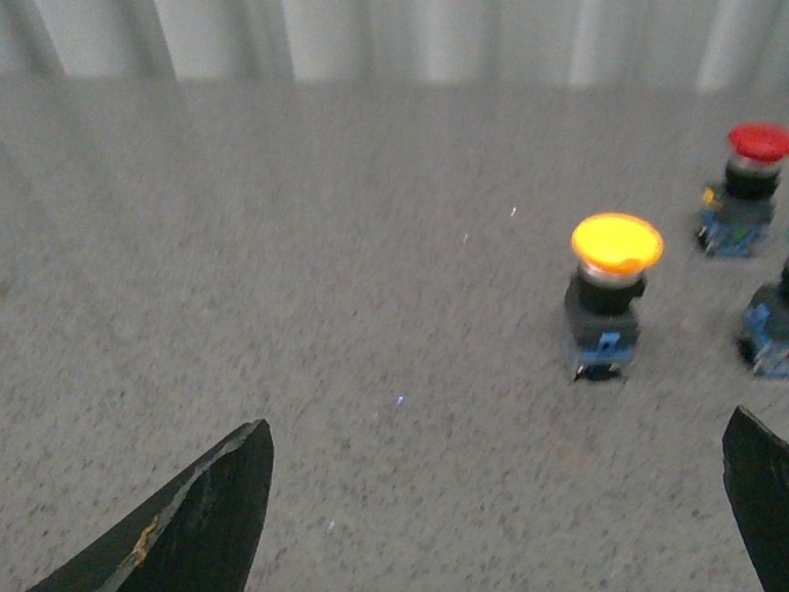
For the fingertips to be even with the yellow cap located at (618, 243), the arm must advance 5.6 inches.
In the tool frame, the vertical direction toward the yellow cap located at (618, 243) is down.
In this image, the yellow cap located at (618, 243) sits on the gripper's right.
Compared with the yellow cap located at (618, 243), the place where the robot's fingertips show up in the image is lower.
